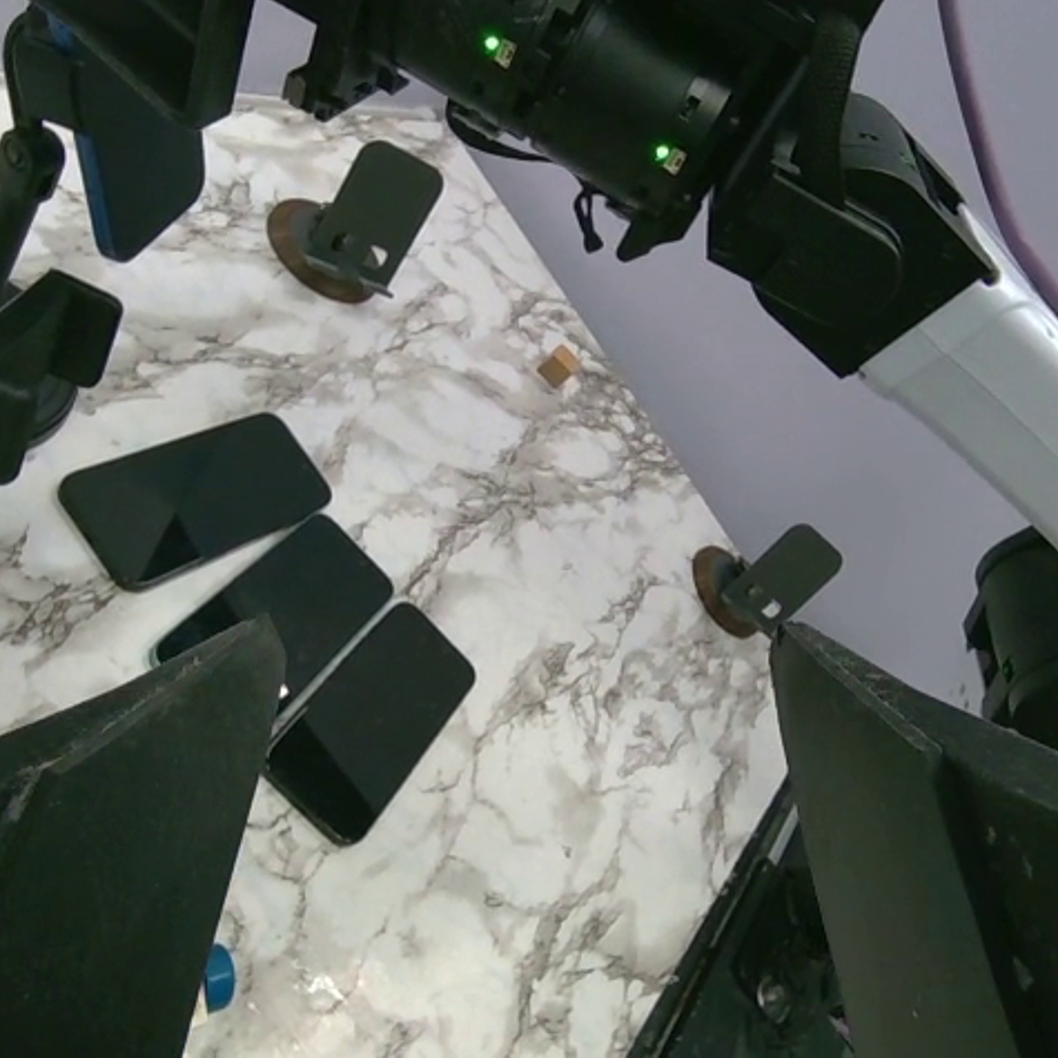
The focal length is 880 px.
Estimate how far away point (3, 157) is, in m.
0.325
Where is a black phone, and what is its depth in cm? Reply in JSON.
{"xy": [319, 589], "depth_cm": 51.0}
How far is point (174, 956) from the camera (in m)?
0.109
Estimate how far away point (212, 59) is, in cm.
23.4
